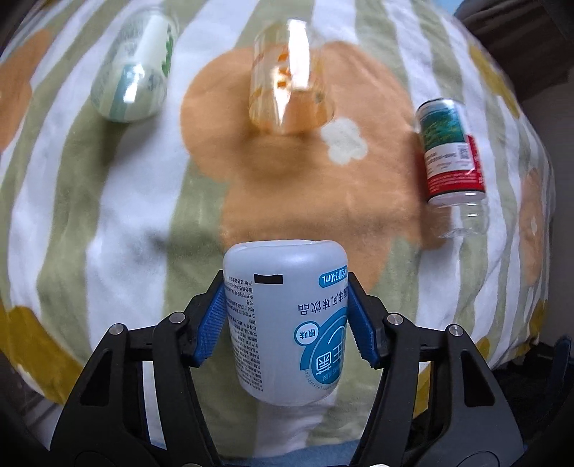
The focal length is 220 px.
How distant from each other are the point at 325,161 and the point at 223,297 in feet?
0.35

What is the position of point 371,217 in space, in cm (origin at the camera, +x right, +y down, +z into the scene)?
(5.9, -0.3, 15.1)

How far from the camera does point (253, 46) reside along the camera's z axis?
0.463ft

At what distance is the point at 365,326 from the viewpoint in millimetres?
77

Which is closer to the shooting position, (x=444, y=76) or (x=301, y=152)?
(x=301, y=152)

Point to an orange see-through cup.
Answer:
(290, 96)

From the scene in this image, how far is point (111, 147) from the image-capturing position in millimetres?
111

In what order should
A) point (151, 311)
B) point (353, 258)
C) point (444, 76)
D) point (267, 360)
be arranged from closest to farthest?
point (267, 360), point (151, 311), point (353, 258), point (444, 76)

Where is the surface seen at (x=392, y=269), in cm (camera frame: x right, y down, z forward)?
(7.8, 3.5, 15.0)

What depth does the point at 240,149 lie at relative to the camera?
0.439 ft

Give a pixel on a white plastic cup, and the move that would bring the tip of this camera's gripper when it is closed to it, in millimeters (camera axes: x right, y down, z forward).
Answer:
(287, 316), offset (0, 1, -52)

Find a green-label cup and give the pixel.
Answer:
[132,86]

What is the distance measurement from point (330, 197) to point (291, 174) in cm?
3.0

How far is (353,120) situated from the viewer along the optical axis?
0.508 feet

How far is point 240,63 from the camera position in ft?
0.45

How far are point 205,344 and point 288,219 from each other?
0.09m

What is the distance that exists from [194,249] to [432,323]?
20.1 centimetres

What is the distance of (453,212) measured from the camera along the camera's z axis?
0.548ft

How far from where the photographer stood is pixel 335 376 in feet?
0.29

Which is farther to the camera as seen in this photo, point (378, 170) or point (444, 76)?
point (444, 76)
